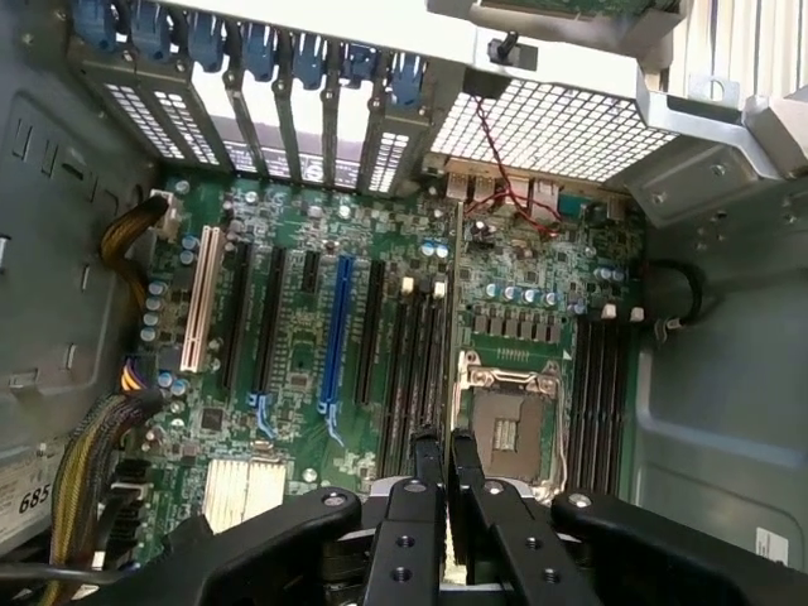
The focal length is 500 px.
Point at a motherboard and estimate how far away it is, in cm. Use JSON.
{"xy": [321, 325], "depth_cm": 31.1}
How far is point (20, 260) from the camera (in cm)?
18.8
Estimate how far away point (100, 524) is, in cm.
24.7
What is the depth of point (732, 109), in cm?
21.4
